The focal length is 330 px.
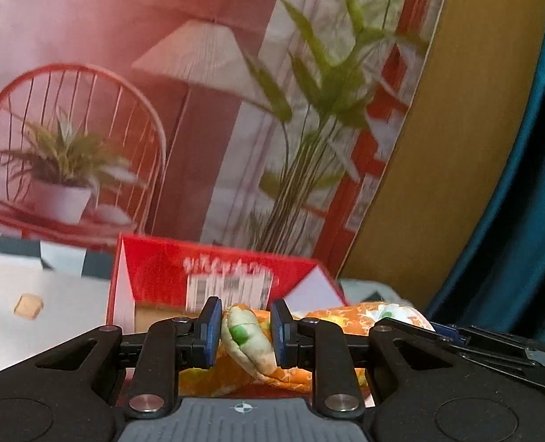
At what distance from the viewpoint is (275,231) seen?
0.762m

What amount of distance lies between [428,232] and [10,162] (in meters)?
0.975

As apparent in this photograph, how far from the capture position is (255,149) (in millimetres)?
667

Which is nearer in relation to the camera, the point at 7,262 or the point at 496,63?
the point at 7,262

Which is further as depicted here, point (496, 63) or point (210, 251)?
point (496, 63)

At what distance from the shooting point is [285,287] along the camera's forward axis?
0.497 metres

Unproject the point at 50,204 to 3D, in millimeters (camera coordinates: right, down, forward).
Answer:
(-465, -36, 590)

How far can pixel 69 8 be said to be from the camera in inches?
17.20

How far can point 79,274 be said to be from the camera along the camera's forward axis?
45.7 cm

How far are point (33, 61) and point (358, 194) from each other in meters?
0.770

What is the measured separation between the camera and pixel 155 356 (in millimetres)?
77

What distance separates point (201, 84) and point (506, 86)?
72.6 cm

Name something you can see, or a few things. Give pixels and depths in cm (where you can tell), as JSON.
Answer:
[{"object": "orange floral oven mitt", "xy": [343, 315]}, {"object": "open red strawberry box", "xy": [233, 282], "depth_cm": 46.5}]

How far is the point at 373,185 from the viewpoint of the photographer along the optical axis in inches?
30.68

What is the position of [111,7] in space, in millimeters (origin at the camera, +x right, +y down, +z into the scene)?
(-285, -396, 464)

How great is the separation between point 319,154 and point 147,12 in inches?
18.09

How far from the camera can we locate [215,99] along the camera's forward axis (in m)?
0.602
